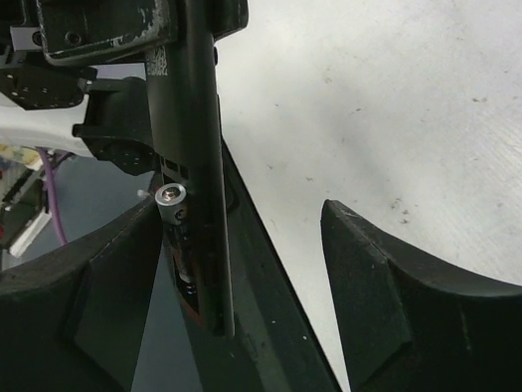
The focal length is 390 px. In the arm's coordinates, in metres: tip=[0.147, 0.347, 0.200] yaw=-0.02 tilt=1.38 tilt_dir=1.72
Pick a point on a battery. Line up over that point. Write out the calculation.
Battery: at (172, 205)
Going straight down, the gripper lands at: (240, 207)
Gap right in the picture ≈ 0.003 m
Gap up in the picture ≈ -0.010 m
Picture right, in the arm's axes = (cos(yaw), sin(yaw)) = (cos(-0.02), sin(-0.02)) = (1.000, -0.020)
Picture up, in the arm's axes = (-sin(yaw), cos(yaw)) = (0.020, 1.000)
Move = gap right × picture right + gap up × picture up = 0.003 × (1.000, -0.020) + (-0.010) × (0.020, 1.000) = (0.003, -0.010) m
New position = tip + move = (0.147, 0.347) + (0.003, -0.010) = (0.150, 0.337) m
Distance to move = √(0.003² + (-0.010)²) = 0.010 m
Lined up to begin with (within 0.02 m)? 0.010 < 0.02, so yes
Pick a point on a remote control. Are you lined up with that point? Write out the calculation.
Remote control: at (186, 71)
Going straight down, the gripper lands at: (240, 207)
Gap right in the picture ≈ 0.025 m (as if seen from straight overhead; perspective puts the point's pixel left of the landing spot)
Gap up in the picture ≈ 0.020 m
Picture right, in the arm's axes = (cos(yaw), sin(yaw)) = (cos(-0.02), sin(-0.02)) = (1.000, -0.020)
Picture up, in the arm's axes = (-sin(yaw), cos(yaw)) = (0.020, 1.000)
Move = gap right × picture right + gap up × picture up = 0.025 × (1.000, -0.020) + 0.020 × (0.020, 1.000) = (0.025, 0.019) m
New position = tip + move = (0.147, 0.347) + (0.025, 0.019) = (0.172, 0.366) m
Distance to move = √(0.025² + 0.019²) = 0.031 m
Lined up (within 0.02 m)? 0.031 ≥ 0.02, so no
